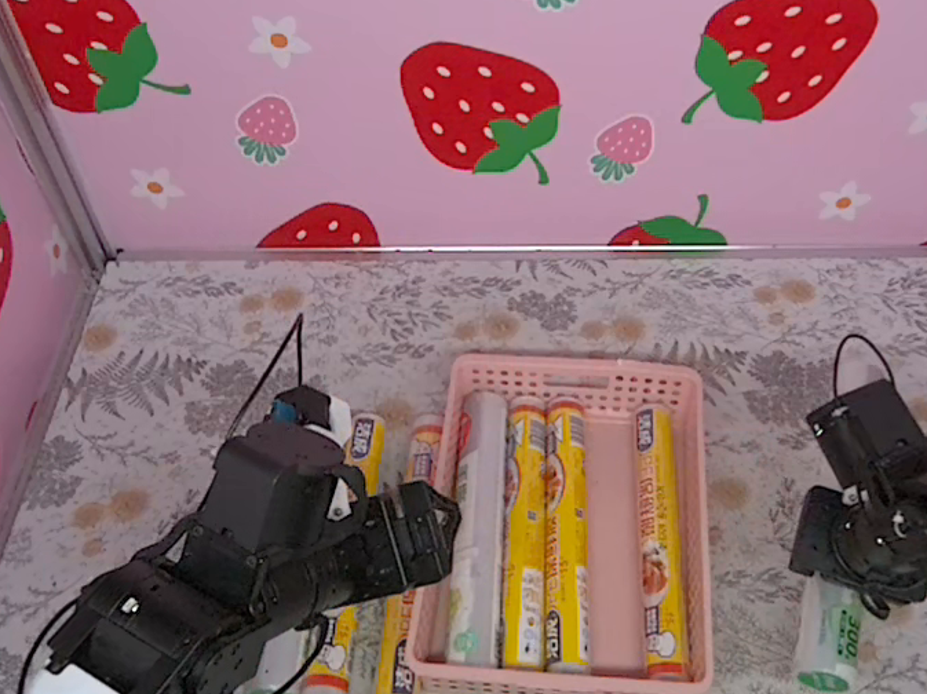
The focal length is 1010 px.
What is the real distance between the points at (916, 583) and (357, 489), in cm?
44.9
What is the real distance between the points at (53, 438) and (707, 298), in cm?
74.7
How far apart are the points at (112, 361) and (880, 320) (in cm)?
88.6
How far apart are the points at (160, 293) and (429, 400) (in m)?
0.365
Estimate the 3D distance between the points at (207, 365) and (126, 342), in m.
0.107
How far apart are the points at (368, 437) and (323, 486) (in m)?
0.464
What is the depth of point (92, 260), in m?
1.243
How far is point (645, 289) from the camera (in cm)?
120.8
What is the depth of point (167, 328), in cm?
116.9
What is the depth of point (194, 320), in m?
1.173
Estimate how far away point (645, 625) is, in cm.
90.2
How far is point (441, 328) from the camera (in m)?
1.172
